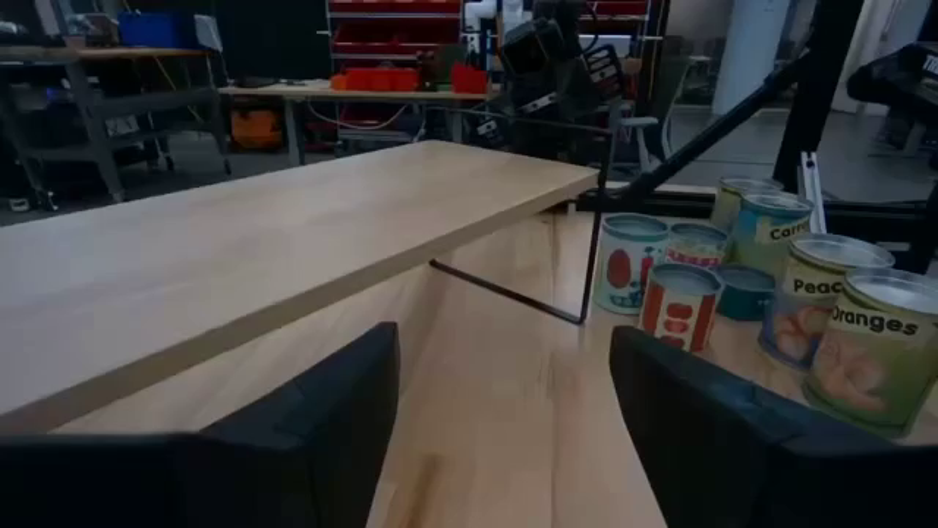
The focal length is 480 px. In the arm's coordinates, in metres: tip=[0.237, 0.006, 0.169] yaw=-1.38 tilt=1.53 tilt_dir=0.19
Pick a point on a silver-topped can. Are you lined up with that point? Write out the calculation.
Silver-topped can: at (825, 255)
Spot straight below the gripper: (506, 462)
Error right in the picture: about 0.263 m
Error up in the picture: about 0.246 m
Picture right, in the arm's axes = (cos(yaw), sin(yaw)) = (cos(-1.38), sin(-1.38)) = (0.190, -0.982)
Picture up, in the arm's axes = (-sin(yaw), cos(yaw)) = (0.982, 0.190)
Move = error right * picture right + error up * picture up = 0.263 * (0.190, -0.982) + 0.246 * (0.982, 0.190) = (0.292, -0.212) m
Goal = tip + move = (0.237, 0.006) + (0.292, -0.212) = (0.529, -0.206) m
Length of the move = sqrt(0.292^2 + (-0.212)^2) = 0.361 m
Lined up (within 0.02 m)? 0.361 >= 0.02, so no
